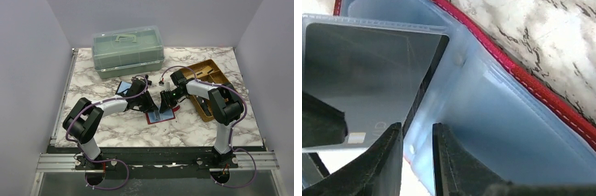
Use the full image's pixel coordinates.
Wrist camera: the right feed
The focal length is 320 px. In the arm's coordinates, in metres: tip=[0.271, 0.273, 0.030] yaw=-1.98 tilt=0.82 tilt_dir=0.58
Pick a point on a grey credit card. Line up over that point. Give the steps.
Grey credit card: pixel (368, 74)
Spot straight below the gripper: (434, 121)
Error right in the picture ≈ -0.010 m
Error up in the picture ≈ 0.031 m
Picture right, in the arm's axes = (cos(yaw), sin(yaw)) = (cos(-1.98), sin(-1.98)) = (-0.398, -0.917)
Picture up, in the arm's axes = (-sin(yaw), cos(yaw)) = (0.917, -0.398)
Move = error right * picture right + error up * picture up = -0.010 * (-0.398, -0.917) + 0.031 * (0.917, -0.398) = (0.032, -0.003) m
Target = tip + move = (0.271, 0.273) + (0.032, -0.003) = (0.303, 0.270) m
Length of the move = sqrt(0.032^2 + (-0.003)^2) = 0.032 m
Already lined up (within 0.02 m)? 0.032 >= 0.02, so no
